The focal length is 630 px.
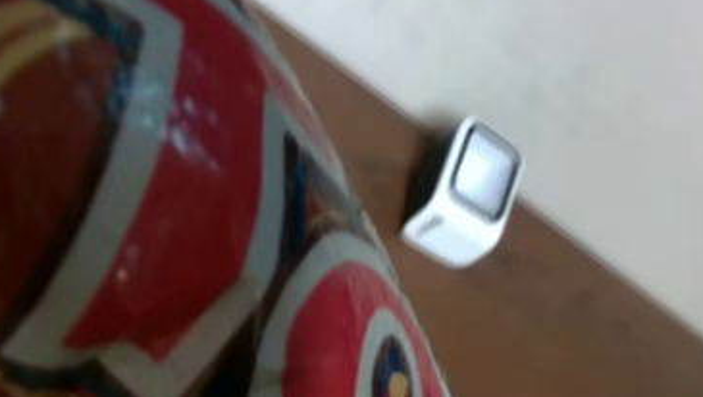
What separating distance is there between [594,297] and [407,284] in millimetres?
311

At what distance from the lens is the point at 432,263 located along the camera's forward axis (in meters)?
0.630

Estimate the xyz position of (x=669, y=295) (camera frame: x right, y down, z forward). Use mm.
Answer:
(435, 134, 849)

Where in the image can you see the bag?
[112,230]

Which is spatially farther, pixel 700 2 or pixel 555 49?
pixel 555 49

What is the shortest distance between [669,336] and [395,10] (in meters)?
0.590

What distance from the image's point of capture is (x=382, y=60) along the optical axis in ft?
2.164

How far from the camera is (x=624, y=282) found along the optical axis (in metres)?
0.837

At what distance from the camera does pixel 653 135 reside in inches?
25.92

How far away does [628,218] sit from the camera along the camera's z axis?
757 millimetres

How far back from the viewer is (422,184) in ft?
2.076

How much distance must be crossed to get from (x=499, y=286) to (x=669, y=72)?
26.7 centimetres

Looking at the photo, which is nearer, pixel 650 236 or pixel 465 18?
pixel 465 18

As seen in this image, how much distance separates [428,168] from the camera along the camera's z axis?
641 millimetres

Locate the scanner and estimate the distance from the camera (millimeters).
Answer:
(474, 191), 608 millimeters

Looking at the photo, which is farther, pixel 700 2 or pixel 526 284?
pixel 526 284

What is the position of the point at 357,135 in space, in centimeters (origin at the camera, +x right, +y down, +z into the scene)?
(0.6, -6.2, 64.3)

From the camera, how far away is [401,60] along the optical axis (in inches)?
25.77

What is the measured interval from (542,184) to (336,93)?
273mm
